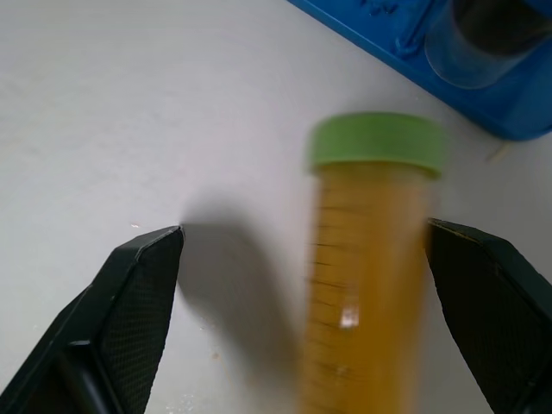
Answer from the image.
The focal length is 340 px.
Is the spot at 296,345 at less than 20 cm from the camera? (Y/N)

Y

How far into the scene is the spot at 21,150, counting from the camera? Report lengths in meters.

About 0.111 m.

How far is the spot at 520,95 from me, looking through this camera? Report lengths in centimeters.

About 10.0 cm.

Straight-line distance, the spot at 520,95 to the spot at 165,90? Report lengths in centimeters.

Straight line: 10.9 cm.

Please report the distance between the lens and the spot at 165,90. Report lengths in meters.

I'd say 0.111 m.

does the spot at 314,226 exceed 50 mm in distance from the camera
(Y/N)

Y

